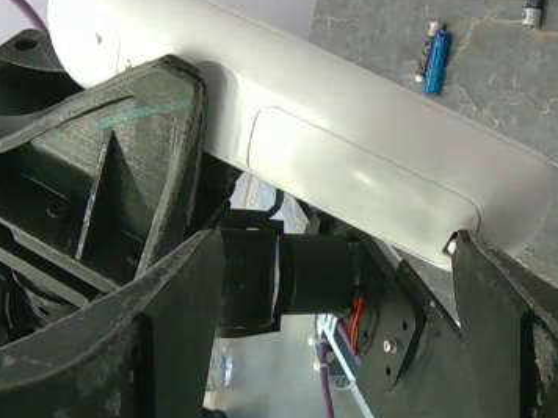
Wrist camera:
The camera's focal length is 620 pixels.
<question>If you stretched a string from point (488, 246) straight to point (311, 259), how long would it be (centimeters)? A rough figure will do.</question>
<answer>Looks like 33 cm.</answer>
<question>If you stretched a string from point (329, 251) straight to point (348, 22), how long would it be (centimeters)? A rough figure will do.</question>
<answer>Looks like 22 cm.</answer>
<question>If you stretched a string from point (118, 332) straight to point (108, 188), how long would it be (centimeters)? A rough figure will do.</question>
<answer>Looks like 10 cm.</answer>
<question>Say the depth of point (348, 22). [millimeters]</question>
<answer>It's about 544 mm away.</answer>
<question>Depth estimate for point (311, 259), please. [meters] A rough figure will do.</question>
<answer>It's 0.46 m away.</answer>
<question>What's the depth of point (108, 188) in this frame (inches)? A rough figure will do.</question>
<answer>About 7 in.</answer>
